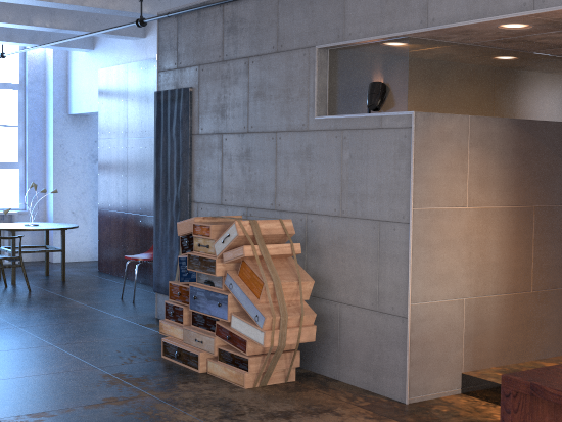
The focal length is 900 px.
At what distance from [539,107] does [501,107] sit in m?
0.45

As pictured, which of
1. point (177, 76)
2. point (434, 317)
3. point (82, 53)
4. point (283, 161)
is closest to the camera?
point (434, 317)

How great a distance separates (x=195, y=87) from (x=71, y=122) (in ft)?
22.7

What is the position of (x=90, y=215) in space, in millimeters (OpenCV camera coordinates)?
(-3257, 73, 16031)

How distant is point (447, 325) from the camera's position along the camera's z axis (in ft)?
22.2

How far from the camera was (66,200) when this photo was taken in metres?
15.8

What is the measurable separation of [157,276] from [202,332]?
2560mm

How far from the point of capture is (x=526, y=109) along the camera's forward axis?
7372 mm

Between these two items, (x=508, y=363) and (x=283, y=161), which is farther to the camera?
(x=283, y=161)

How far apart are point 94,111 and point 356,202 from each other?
8502 mm

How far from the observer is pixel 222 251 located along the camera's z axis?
7.31m

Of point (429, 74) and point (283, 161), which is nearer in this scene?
point (429, 74)

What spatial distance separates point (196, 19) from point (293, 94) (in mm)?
2022

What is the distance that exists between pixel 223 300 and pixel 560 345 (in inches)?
112

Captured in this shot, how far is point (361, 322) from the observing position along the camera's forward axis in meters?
7.05

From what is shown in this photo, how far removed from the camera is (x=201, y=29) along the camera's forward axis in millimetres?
9242

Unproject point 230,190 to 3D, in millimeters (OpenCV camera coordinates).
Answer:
(-478, -196, 8797)

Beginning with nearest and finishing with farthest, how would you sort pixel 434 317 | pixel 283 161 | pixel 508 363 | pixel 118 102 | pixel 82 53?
pixel 434 317
pixel 508 363
pixel 283 161
pixel 118 102
pixel 82 53

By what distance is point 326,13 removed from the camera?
7.38 m

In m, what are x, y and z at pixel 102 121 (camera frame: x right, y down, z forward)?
(-2.72, -1.38, 14.31)

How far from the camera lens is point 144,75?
13.0m

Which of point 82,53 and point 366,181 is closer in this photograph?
point 366,181

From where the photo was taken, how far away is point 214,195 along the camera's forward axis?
908 cm
